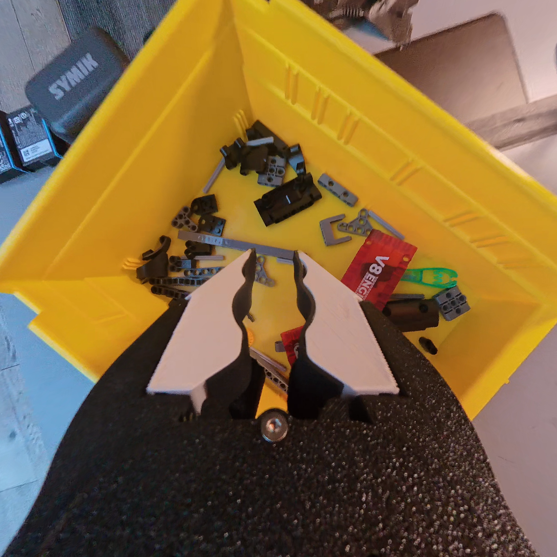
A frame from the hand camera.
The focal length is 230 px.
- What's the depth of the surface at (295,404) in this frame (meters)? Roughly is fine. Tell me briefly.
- Along the camera's viewing axis, the surface at (295,404) is 0.20 meters out.
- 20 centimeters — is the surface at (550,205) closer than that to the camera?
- Yes
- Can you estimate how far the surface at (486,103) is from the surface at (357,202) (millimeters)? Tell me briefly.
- Between the surface at (357,202) and the surface at (486,103), the distance is 144 millimeters.
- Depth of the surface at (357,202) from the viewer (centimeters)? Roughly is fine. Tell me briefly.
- The surface at (357,202) appears at a camera distance of 21 centimeters.
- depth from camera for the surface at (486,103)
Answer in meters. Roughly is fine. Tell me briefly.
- Seen from the camera, the surface at (486,103) lies at a depth of 0.21 meters.
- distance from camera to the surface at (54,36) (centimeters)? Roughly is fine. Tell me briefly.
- Looking through the camera, the surface at (54,36) is about 88 centimeters away.
